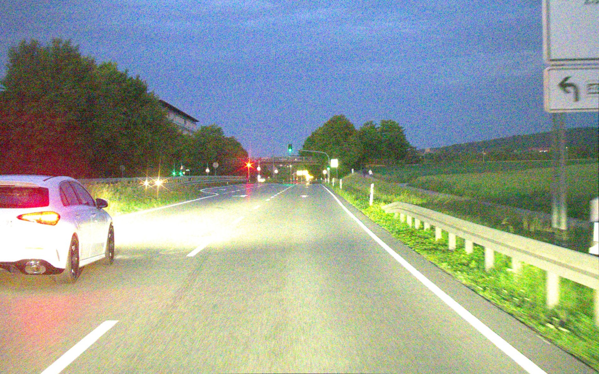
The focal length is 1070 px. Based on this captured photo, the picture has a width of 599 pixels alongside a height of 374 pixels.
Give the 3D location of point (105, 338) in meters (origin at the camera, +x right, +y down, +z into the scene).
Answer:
(-1.72, 1.38, 9.55)

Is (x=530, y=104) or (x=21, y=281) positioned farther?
(x=530, y=104)

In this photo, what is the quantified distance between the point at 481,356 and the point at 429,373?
2.86 ft

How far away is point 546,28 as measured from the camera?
1431 centimetres

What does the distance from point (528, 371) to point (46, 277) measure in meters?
6.32

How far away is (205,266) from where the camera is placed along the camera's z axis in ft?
54.6

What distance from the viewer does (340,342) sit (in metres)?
9.38

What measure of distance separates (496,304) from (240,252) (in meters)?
8.00

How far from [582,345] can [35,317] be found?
17.8 ft

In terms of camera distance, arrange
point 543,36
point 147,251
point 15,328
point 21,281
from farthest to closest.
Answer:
point 147,251, point 543,36, point 21,281, point 15,328

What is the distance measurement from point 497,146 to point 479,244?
388cm

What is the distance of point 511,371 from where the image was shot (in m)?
8.09

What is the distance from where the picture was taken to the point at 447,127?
48.1ft

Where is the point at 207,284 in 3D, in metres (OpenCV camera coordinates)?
(-1.19, 1.32, 14.06)

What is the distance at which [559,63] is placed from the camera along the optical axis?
46.9ft

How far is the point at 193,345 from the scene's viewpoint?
9.25 meters

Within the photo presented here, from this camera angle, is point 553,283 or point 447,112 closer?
point 553,283

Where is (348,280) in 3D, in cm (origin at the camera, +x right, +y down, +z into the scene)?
(70, 133, 1480)

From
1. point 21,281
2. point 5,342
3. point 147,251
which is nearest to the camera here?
point 5,342

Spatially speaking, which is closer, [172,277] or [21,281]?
[21,281]

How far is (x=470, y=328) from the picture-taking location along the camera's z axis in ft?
33.8

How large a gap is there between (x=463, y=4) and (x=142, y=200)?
96.8 feet

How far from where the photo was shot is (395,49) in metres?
14.9
